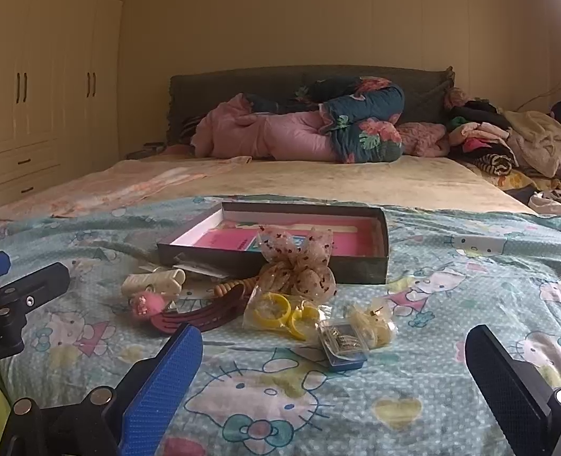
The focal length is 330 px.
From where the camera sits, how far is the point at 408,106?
1986 mm

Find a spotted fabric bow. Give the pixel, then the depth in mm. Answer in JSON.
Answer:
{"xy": [297, 264], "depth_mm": 347}

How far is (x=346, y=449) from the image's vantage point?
177mm

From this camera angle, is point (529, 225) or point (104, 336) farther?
point (529, 225)

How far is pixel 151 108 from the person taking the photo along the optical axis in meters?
2.668

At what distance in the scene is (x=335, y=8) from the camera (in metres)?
2.092

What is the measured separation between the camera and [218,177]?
43.49 inches

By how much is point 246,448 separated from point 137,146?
3084mm

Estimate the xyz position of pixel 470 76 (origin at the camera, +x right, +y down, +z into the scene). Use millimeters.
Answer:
(1411, -1197, 1993)

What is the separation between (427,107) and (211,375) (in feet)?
7.269

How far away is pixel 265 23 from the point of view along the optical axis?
2244 millimetres

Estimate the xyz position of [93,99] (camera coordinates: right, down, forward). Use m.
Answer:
(-1.732, -1.136, 2.421)

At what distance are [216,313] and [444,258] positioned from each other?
1.033 ft

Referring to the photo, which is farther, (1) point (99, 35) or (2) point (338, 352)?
(1) point (99, 35)

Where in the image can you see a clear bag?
[284, 311]

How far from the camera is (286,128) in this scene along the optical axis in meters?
1.467

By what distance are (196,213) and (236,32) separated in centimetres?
227.0

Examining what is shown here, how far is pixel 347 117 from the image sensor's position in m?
1.428

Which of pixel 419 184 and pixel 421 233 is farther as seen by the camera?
pixel 419 184
